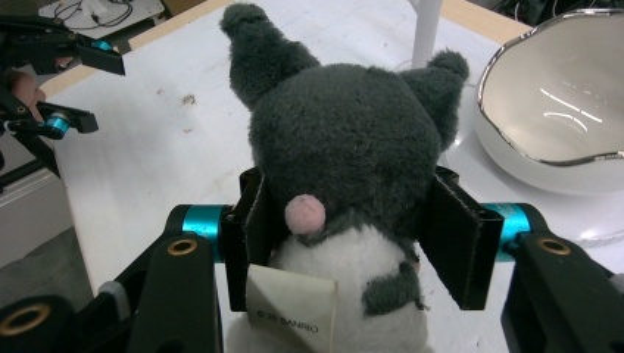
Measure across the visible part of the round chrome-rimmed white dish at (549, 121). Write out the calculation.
True size ~ 12.7 cm
Edges: (548, 22), (548, 189)
Apparent size = 189 - 22 = 167 px
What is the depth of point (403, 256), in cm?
8.4
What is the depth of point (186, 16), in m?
0.56
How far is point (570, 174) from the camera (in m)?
0.20
